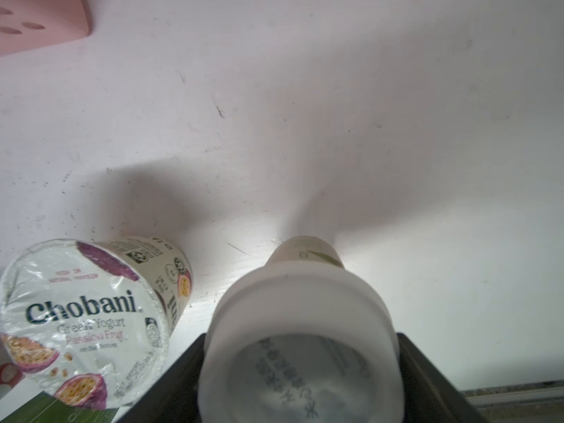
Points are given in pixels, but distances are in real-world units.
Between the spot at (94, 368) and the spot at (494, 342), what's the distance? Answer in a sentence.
distance from the spot at (94, 368) to the spot at (494, 342) is roughly 274 mm
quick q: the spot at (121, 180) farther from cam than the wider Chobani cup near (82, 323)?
yes
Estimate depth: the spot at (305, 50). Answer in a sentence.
The spot at (305, 50) has a depth from the camera of 149 mm.
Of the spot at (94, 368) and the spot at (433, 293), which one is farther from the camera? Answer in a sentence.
Of the spot at (433, 293) and the spot at (94, 368), the more distant from the viewpoint is the spot at (433, 293).
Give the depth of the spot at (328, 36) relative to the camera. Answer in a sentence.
The camera sees the spot at (328, 36) at a depth of 146 mm.
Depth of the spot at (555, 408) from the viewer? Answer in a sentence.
The spot at (555, 408) is at a depth of 175 mm.
